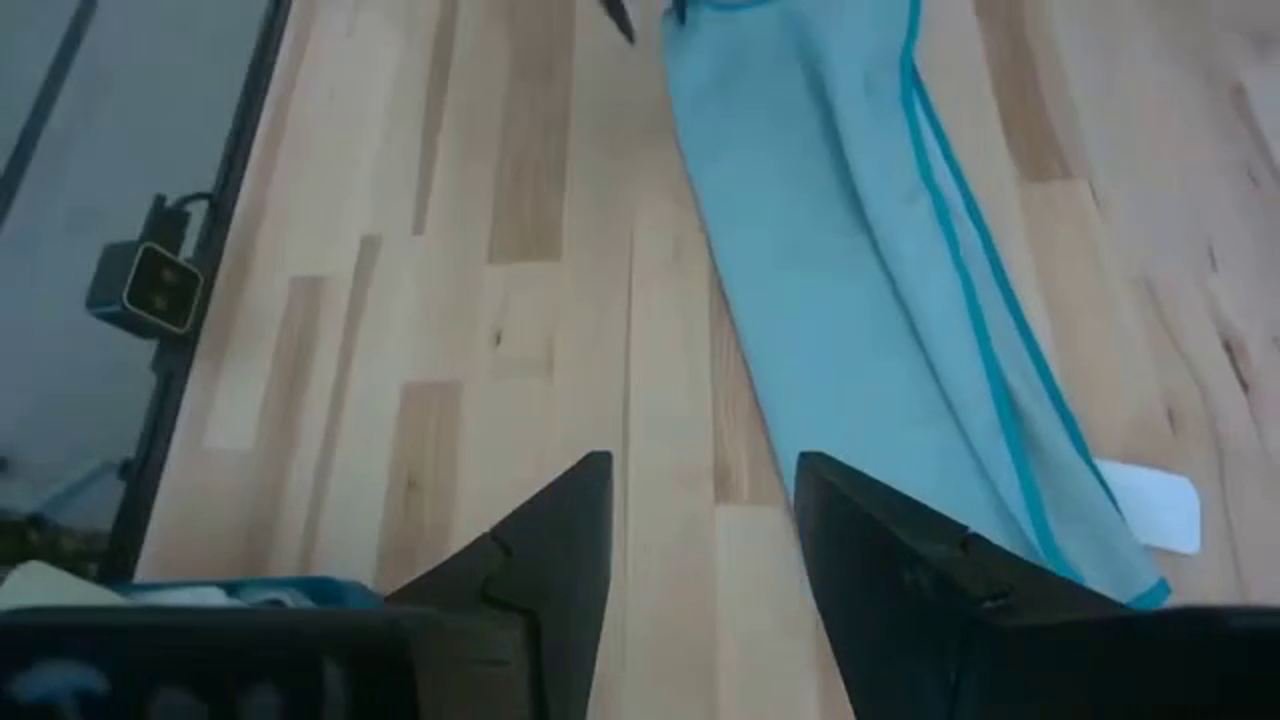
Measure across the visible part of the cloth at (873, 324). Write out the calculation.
True span ≈ 14.7 cm
Edges: (753, 376), (1003, 269)
Apparent span = √((1003 − 753)² + (376 − 269)²) = 272 px
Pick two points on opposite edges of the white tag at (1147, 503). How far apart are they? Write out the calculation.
True span ≈ 3.4 cm
Edges: (1141, 541), (1154, 470)
Apparent span = √((1154 − 1141)² + (541 − 470)²) = 72 px
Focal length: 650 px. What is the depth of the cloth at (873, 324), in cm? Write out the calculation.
Distance = focal length × true span ÷ apparent span = 650 × 14.7 ÷ 272 = 35.1 cm
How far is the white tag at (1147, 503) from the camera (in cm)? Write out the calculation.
Distance = focal length × true span ÷ apparent span = 650 × 3.4 ÷ 72 = 30.7 cm
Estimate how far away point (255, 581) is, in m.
0.277
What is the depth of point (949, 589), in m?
0.062
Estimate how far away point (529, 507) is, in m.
0.082
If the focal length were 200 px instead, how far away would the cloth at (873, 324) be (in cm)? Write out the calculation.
Distance = focal length × true span ÷ apparent span = 200 × 14.7 ÷ 272 = 10.8 cm
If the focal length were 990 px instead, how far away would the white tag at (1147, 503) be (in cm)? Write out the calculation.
Distance = focal length × true span ÷ apparent span = 990 × 3.4 ÷ 72 = 46.8 cm
